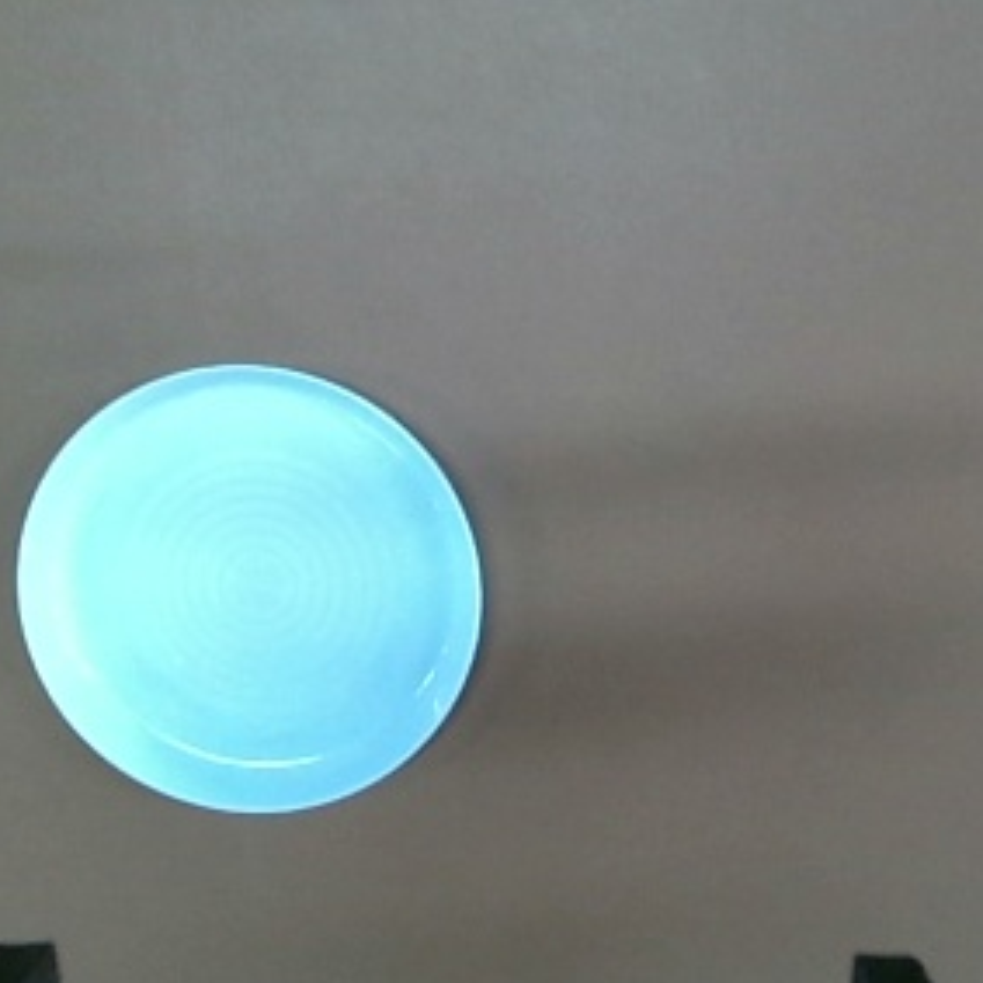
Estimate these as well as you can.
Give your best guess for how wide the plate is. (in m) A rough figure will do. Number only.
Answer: 0.19
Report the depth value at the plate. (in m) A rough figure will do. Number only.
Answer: 0.55
